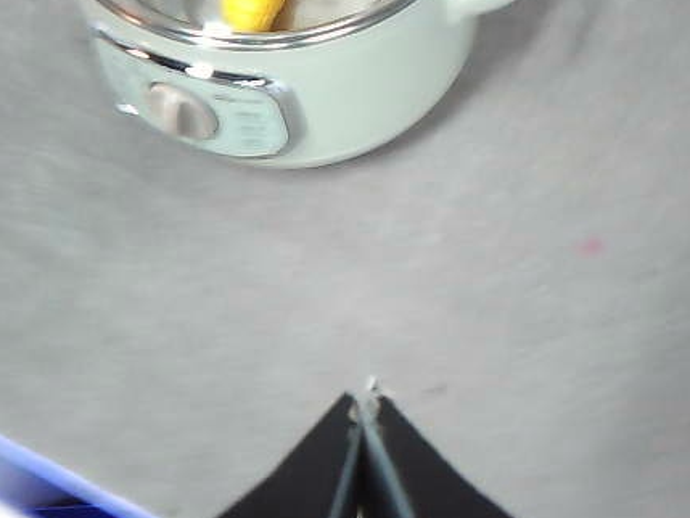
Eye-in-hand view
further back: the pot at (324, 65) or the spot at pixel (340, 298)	The spot at pixel (340, 298)
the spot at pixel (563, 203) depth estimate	45.9 centimeters
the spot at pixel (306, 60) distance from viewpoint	35.8 centimeters
